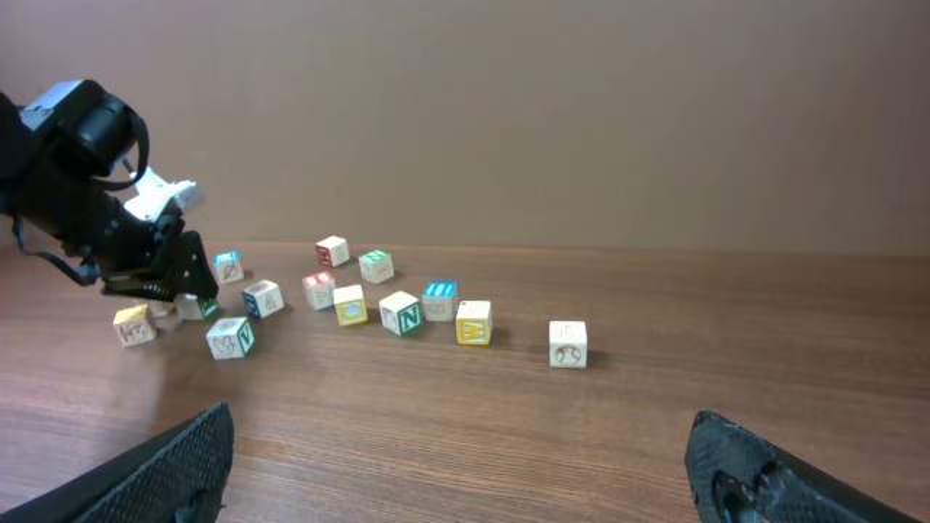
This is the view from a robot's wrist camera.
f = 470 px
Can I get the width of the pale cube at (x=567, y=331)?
About 3.0 cm, judging by the image.
